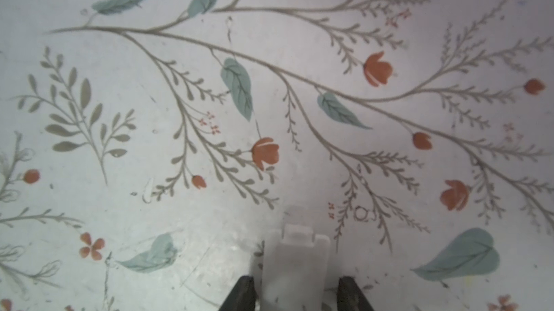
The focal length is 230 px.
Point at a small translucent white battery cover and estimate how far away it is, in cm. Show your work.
Location: (295, 261)
Endpoints: (259, 293), (321, 302)
Apparent size = sqrt((321 - 259)^2 + (302 - 293)^2) = 63 px
Real size ≈ 2.7 cm
Depth = focal length * real size / apparent size = 230 * 2.7 / 63 = 9.9 cm
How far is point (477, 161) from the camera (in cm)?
8.9
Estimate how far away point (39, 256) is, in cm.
10.3
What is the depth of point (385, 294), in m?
0.096
